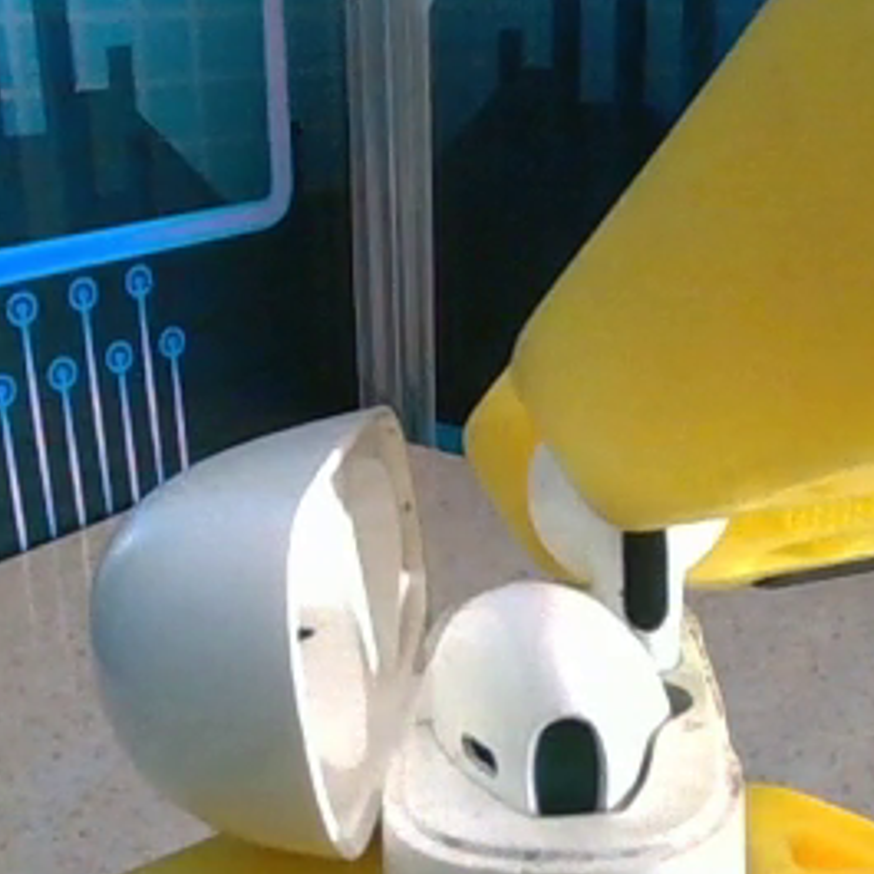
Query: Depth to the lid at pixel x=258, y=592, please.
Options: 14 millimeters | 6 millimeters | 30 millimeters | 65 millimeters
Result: 65 millimeters
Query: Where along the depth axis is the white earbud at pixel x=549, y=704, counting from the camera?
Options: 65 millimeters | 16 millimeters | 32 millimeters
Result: 65 millimeters
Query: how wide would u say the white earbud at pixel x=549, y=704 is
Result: 13 millimeters
